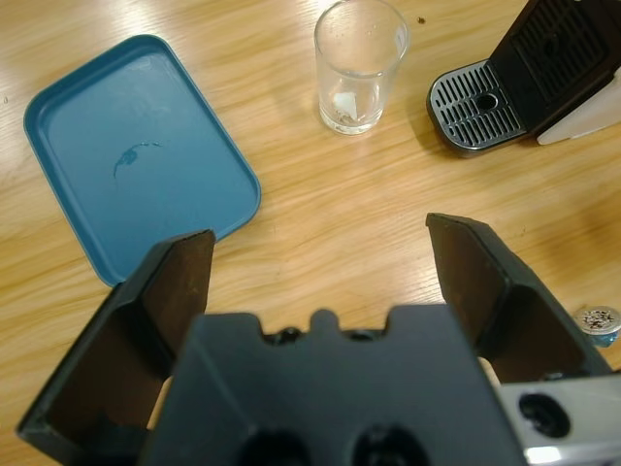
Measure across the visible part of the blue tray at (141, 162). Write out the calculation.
Real size ≈ 17.2 cm
Edge pixels: (61, 205), (214, 115)
Size in pixels = √((214 - 61)² + (205 - 115)²) = 178 px
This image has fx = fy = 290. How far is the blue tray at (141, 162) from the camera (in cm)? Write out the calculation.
Depth = focal length × real size / size in pixels = 290 × 17.2 / 178 = 28.0 cm
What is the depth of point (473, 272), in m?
0.09
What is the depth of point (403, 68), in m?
0.30
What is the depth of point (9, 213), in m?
0.28
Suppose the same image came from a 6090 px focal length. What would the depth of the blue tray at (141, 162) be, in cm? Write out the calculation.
Depth = focal length × real size / size in pixels = 6090 × 17.2 / 178 = 588.5 cm
